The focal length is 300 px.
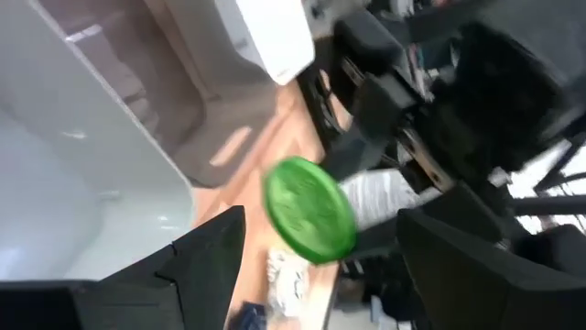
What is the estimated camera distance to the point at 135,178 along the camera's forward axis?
7.34 inches

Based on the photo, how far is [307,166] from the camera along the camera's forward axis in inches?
4.10

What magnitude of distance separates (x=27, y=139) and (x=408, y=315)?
1.323 metres

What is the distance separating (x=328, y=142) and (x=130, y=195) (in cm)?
42.4

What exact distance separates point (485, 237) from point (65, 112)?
0.218 m

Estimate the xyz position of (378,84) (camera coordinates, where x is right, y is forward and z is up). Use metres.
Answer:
(0.042, 0.149, 0.042)

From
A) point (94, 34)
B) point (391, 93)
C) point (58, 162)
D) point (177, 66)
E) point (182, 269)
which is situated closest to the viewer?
point (182, 269)

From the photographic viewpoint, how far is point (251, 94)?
11.51 inches

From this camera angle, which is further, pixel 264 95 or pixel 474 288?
pixel 264 95

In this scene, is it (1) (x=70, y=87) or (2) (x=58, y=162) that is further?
(2) (x=58, y=162)

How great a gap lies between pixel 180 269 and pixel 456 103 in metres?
0.138

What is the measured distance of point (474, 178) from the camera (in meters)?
0.141

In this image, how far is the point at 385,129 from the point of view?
153 millimetres

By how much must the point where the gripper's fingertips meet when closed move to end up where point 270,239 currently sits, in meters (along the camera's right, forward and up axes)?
(-0.043, 0.284, -0.076)

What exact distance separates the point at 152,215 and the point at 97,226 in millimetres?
52

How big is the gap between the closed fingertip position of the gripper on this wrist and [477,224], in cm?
6.7

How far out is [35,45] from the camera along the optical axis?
0.454ft

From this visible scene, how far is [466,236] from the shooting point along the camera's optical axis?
0.267 ft

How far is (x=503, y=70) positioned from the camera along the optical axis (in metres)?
0.112

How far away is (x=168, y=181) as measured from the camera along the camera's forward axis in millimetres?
180

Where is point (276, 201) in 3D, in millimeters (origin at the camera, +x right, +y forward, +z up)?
(-6, 102, -11)

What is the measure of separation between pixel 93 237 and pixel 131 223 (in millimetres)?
35

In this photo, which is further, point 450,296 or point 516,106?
point 516,106

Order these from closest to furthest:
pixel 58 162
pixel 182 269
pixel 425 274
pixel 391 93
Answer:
1. pixel 182 269
2. pixel 425 274
3. pixel 391 93
4. pixel 58 162

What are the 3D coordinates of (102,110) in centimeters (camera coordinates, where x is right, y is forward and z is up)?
(-10.2, 15.5, 3.0)

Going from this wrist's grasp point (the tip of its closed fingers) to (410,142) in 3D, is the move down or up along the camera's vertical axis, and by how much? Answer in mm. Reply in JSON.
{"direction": "up", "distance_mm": 33}

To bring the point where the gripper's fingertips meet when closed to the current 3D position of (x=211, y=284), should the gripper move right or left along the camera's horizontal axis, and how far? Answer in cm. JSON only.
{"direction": "left", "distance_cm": 3.2}
